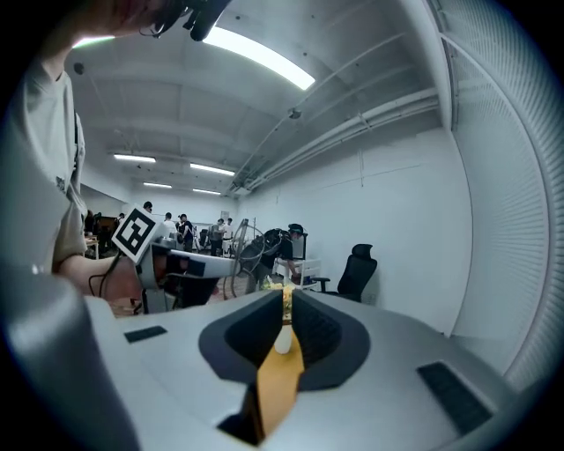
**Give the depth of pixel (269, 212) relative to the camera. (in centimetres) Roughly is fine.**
396 cm

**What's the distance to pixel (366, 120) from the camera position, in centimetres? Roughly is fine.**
128 cm

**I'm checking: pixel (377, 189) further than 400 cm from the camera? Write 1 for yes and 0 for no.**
0

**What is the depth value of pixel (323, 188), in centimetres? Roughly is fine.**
242 cm

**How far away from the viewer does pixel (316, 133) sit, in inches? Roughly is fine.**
95 in

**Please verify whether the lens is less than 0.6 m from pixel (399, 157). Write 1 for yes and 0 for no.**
0

